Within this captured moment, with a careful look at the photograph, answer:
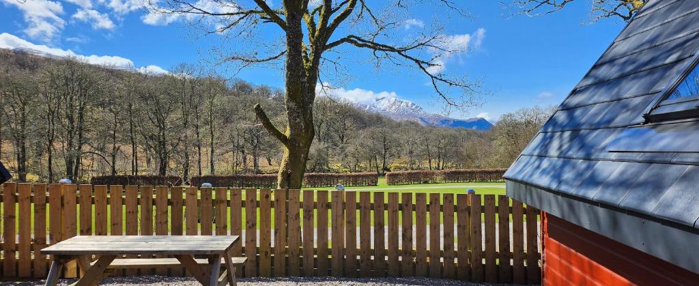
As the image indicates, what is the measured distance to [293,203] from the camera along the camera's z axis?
5.18 metres

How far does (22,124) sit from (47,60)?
12.3m

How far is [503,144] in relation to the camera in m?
38.7

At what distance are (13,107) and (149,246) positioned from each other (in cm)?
3040

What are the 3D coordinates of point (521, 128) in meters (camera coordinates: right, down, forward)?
(18.85, -1.57, 38.56)

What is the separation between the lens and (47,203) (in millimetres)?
5109

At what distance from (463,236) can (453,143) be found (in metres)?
50.5

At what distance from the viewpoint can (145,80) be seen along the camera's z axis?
32469mm

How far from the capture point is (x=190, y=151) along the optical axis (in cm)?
3175

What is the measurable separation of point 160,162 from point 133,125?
422 centimetres

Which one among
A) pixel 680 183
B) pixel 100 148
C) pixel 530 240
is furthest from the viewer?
pixel 100 148

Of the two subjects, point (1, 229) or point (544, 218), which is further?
point (1, 229)

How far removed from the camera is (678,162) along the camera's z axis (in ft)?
5.11

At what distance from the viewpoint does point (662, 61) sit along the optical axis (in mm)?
2504

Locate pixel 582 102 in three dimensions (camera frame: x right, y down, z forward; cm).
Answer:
(209, -36, 315)

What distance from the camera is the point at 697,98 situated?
178 centimetres

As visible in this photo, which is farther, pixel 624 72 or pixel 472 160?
pixel 472 160

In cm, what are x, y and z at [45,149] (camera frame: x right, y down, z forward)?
(-2205, 50, 2547)

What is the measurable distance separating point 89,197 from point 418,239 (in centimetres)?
482

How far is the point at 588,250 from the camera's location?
2635mm

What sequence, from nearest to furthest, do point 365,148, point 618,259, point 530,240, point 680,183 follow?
1. point 680,183
2. point 618,259
3. point 530,240
4. point 365,148

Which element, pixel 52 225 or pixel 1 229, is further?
pixel 1 229

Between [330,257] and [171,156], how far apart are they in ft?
95.7
